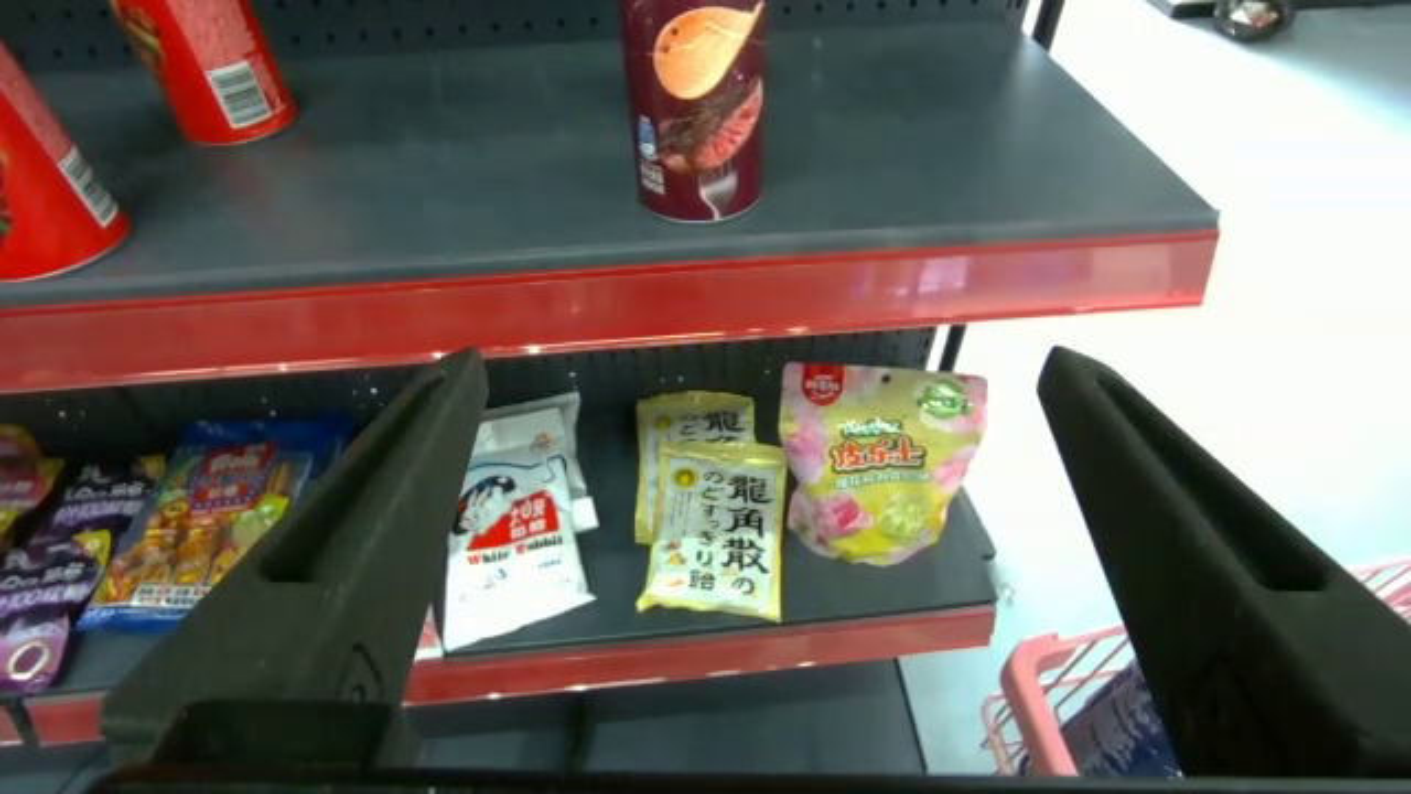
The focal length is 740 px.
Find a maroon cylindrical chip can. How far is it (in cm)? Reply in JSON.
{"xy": [693, 40], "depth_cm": 31.0}
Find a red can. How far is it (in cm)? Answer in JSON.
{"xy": [199, 73], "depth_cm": 43.5}
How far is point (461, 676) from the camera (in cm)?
67.8
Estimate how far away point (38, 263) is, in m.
0.354
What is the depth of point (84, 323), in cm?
34.8
